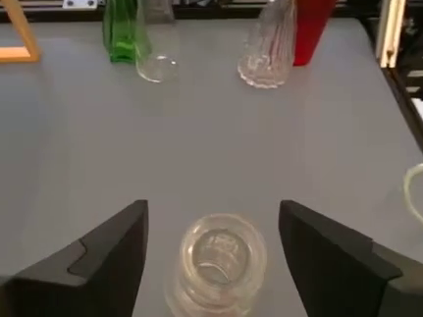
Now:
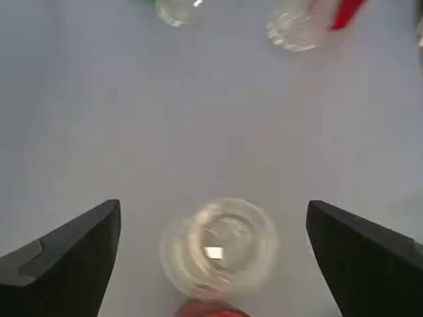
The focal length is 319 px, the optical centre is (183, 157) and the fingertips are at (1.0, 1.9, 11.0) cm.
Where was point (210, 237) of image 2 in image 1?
[204, 257]
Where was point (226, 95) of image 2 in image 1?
[211, 135]
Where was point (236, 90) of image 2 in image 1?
[219, 130]
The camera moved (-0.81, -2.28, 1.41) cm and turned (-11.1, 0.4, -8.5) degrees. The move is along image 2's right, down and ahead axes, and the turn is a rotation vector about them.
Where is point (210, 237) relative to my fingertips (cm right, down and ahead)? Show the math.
Same point in image 1: (204, 257)
Lens distortion: small
With the camera's turn undone = (204, 257) rotated by (11.1, -0.4, 8.5) degrees = (191, 194)
Parallax in y = 194 − 237 = -43 px
Pixels from centre = 194 − 157 = 37 px
Depth = (focal length × move down − pixels from centre × move ahead) / parallax = (319 × (-2.28) − 37 × 1.41) / (-43) = (-727.32 − 52.17) / (-43) = -779.49 / (-43) = 18.1 cm
Right of the camera = (x − centre x) × depth / focal length = (210 − 183) × 18.1 / 319 = 1.5 cm
Down from the camera = (y − centre y) × depth / focal length = (237 − 157) × 18.1 / 319 = 4.5 cm
From the fingertips = (right, down, depth) − fingertips = (1.5, 4.5, 18.1) − (1.0, 1.9, 11.0) = (0.5, 2.6, 7.1) cm
Between the fingers? no
